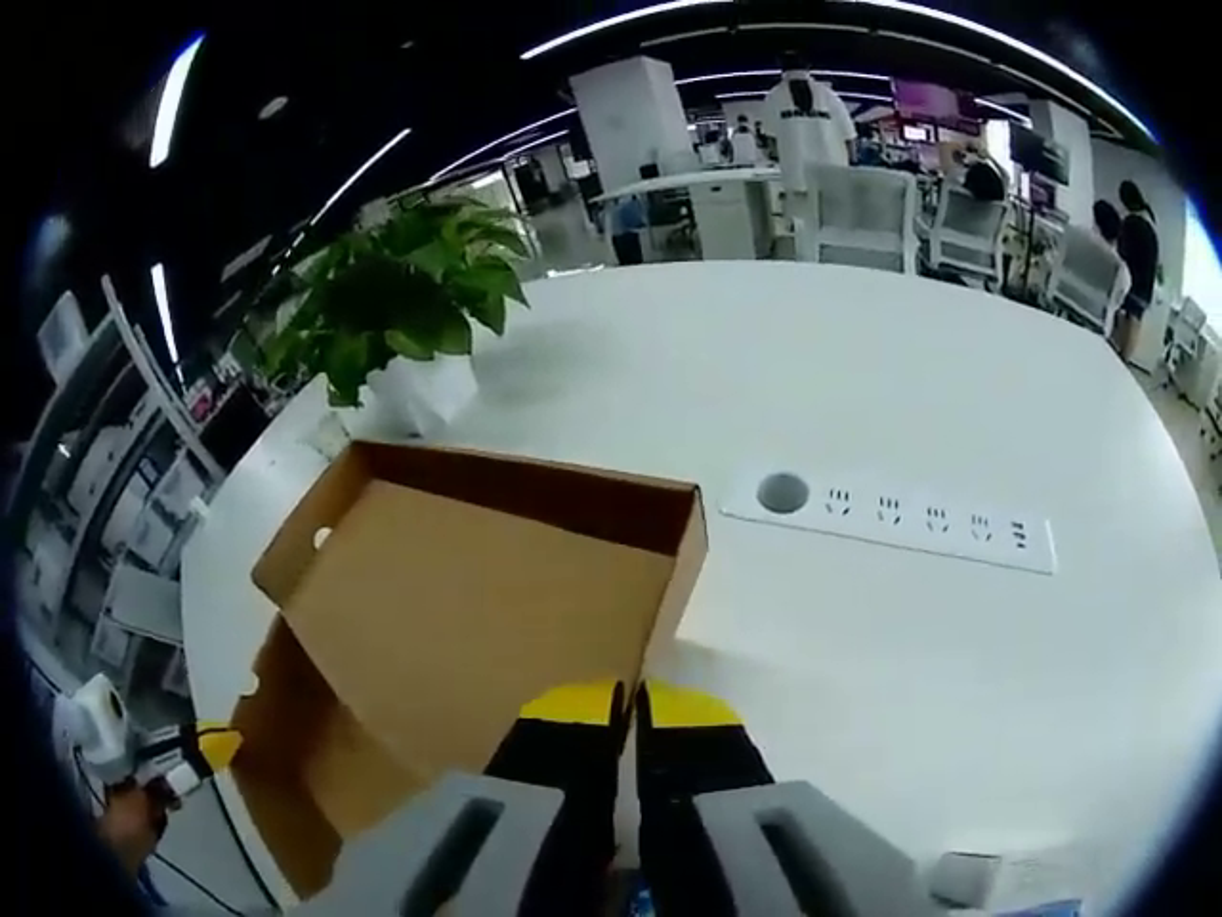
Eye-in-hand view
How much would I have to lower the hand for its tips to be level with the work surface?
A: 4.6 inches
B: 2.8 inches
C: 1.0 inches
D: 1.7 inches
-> A
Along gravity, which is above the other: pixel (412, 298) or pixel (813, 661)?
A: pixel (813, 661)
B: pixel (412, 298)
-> B
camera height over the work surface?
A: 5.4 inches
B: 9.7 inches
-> B
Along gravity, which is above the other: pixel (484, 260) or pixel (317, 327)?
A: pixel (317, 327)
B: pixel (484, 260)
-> A
